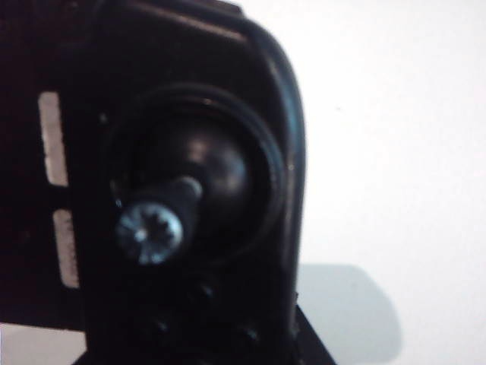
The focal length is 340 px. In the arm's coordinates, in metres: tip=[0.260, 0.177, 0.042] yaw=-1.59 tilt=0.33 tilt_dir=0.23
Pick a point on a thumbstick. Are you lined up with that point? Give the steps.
Thumbstick: pixel (156, 227)
Spot straight below the gripper: (225, 284)
Offset right in the picture ≈ -0.002 m
Offset up in the picture ≈ 0.040 m
Picture right, in the arm's axes = (cos(yaw), sin(yaw)) = (cos(-1.59), sin(-1.59)) = (-0.019, -1.000)
Picture up, in the arm's axes = (-sin(yaw), cos(yaw)) = (1.000, -0.019)
Move = offset right · picture right + offset up · picture up = -0.002 · (-0.019, -1.000) + 0.040 · (1.000, -0.019) = (0.040, 0.001) m
Goal = tip + move = (0.260, 0.177) + (0.040, 0.001) = (0.300, 0.178) m
Length of the move = √(0.040² + 0.001²) = 0.040 m
Lined up (within 0.02 m)? 0.040 ≥ 0.02, so no
